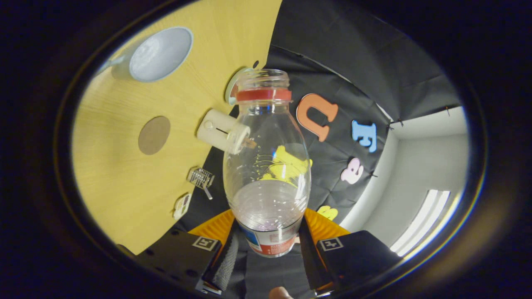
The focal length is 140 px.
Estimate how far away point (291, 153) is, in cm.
7.7
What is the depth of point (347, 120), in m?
0.996
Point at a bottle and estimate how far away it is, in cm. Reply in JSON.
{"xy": [267, 161], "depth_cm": 7.4}
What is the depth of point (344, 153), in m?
1.027
